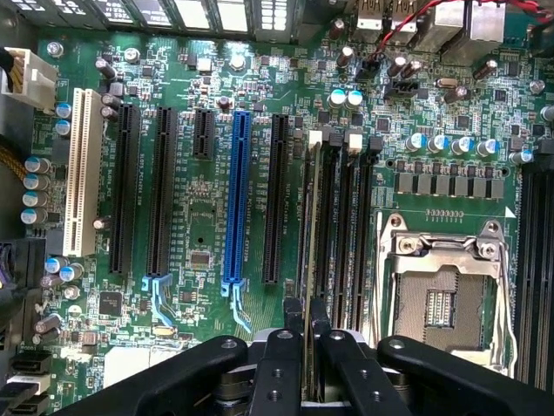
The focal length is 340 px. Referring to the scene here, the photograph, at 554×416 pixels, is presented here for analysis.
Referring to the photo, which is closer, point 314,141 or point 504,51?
point 314,141

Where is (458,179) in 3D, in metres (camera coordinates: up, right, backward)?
(0.016, 0.099, -0.187)

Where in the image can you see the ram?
(308, 278)

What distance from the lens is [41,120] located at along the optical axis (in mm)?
185

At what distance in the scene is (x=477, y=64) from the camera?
193 millimetres

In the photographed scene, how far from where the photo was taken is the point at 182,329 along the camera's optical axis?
0.613 ft

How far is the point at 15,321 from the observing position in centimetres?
16.7

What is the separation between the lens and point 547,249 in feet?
0.628

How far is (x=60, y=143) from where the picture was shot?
182mm

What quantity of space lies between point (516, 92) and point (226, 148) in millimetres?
168

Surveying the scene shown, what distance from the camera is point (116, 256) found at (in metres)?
0.179

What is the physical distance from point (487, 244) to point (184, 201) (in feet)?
0.552

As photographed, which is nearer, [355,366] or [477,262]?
[355,366]

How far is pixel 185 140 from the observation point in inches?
7.43

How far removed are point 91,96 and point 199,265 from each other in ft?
0.339

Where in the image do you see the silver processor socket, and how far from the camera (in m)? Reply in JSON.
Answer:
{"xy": [438, 299], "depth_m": 0.189}

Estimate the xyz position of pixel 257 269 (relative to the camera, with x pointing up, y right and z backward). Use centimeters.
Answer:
(-3.4, -1.1, -18.8)

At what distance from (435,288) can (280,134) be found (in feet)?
0.392
